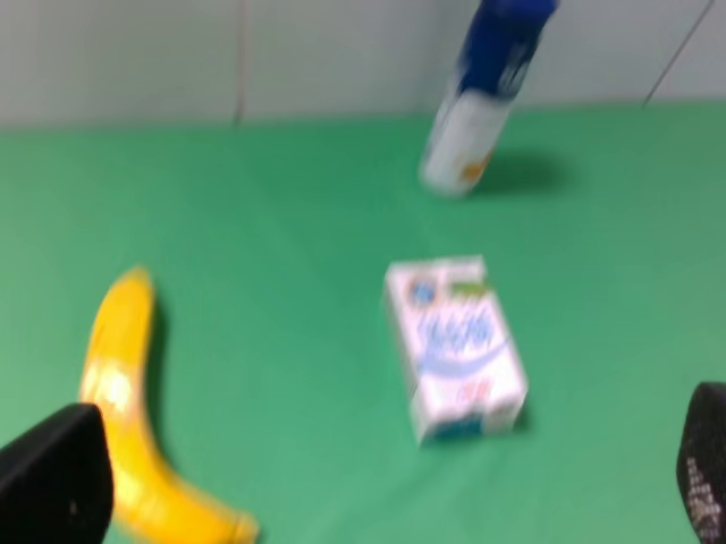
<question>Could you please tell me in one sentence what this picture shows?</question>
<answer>A banana, a small white box with printed lettering and a blue and white cylindrical container are on a green surface, with dark gripper fingers at the edges.</answer>
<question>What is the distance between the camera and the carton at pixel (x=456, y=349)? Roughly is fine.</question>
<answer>394 millimeters</answer>
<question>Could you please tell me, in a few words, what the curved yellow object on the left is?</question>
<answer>A banana</answer>
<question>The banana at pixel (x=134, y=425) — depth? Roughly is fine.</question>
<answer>350 millimeters</answer>
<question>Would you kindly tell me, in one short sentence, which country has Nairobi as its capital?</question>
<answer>Nairobi is the capital of Kenya.</answer>
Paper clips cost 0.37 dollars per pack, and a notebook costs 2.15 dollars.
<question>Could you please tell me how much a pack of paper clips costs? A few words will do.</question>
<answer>0.37 dollars</answer>
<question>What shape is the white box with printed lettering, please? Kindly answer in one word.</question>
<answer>Rectangular</answer>
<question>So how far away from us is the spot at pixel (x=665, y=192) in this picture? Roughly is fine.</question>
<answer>575 millimeters</answer>
